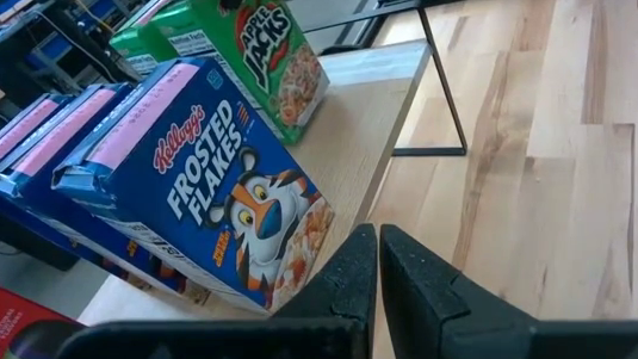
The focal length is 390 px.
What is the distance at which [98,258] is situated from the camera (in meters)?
0.25

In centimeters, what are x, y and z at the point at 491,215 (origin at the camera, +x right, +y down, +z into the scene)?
(16.1, 3.3, 35.0)

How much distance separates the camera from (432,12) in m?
0.62

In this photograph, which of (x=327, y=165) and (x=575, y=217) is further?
(x=575, y=217)

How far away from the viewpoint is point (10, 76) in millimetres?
2770

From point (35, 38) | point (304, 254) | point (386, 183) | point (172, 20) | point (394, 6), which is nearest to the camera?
point (304, 254)

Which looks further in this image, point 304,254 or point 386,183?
point 386,183

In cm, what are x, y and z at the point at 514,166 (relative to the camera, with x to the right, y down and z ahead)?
(19.3, -1.3, 36.9)

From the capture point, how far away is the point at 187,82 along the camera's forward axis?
156 millimetres

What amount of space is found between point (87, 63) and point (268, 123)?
14.328 feet

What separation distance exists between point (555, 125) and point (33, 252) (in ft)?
8.53

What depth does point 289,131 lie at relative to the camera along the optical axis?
0.29m

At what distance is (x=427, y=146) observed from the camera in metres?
0.44

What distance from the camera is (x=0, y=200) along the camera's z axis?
0.697 ft

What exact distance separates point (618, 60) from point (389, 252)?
451 mm

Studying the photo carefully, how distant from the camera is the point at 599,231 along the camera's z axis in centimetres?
29.6

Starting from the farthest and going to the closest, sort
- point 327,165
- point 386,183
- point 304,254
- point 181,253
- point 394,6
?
point 394,6 → point 386,183 → point 327,165 → point 304,254 → point 181,253

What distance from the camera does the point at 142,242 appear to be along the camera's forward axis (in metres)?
0.17

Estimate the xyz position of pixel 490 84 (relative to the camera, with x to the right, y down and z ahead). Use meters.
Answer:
(0.209, -0.116, 0.455)

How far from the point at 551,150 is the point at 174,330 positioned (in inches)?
15.95

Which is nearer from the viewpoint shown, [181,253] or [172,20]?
[181,253]

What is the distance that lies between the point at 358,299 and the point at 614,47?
0.49 metres

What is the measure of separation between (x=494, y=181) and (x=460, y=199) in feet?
0.12
